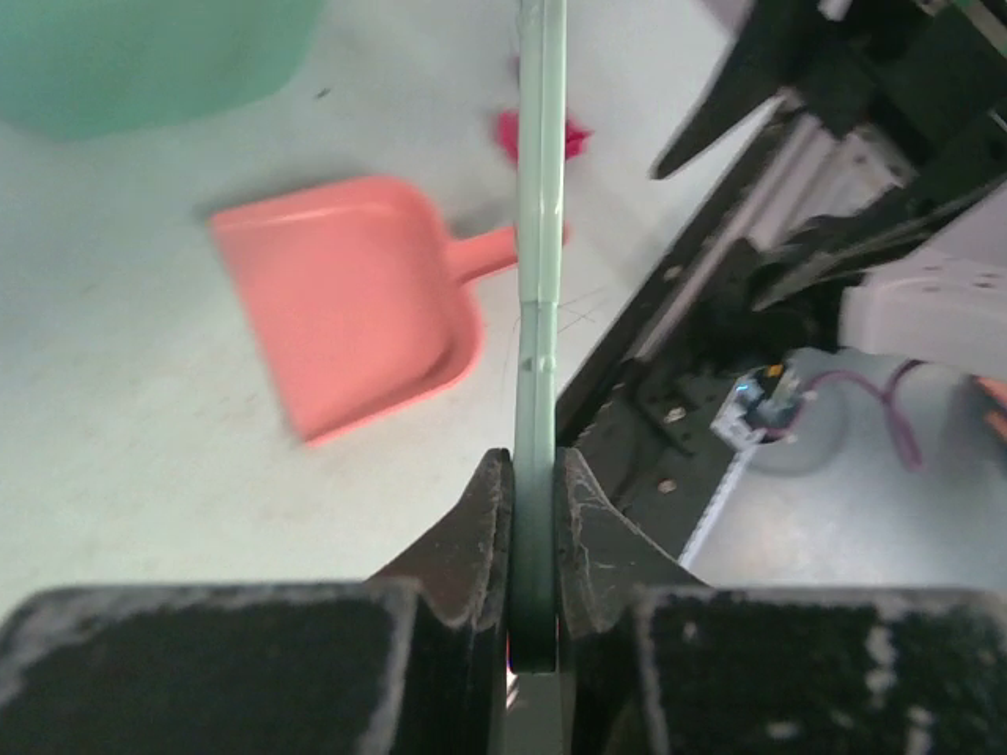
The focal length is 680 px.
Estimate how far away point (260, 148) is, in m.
0.408
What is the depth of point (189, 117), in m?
0.390
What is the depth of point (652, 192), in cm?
55.5
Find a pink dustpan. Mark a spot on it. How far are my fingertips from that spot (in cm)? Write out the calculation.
Where the fingertips would meet: at (540, 460), depth ≈ 14.9 cm
Pink dustpan: at (351, 271), depth ≈ 42.0 cm
Ahead = object depth - fingertip depth = 42.0 - 14.9 = 27.1 cm
Right of the fingertips ≈ -12.0 cm
Down from the fingertips ≈ -8.5 cm
Total distance = sqrt(ahead^2 + right^2 + down^2) = sqrt(27.1^2 + (-12.0)^2 + (-8.5)^2) = 30.8 cm
